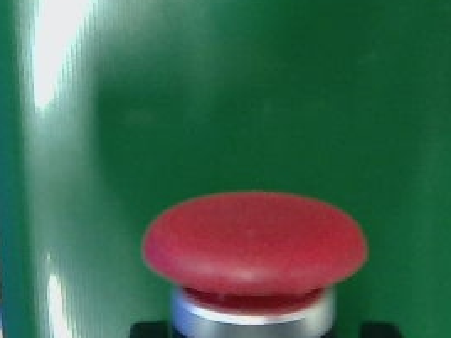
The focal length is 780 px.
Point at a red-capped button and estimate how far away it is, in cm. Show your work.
Location: (253, 242)
Opposite edges: (143, 244), (366, 244)
Size in pixels = 366 - 143 = 223 px
Real size ≈ 4.2 cm
Depth = focal length * real size / size in pixels = 780 * 4.2 / 223 = 14.7 cm
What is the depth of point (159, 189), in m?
0.197
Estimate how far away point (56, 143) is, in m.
0.193
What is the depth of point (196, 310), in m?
0.139
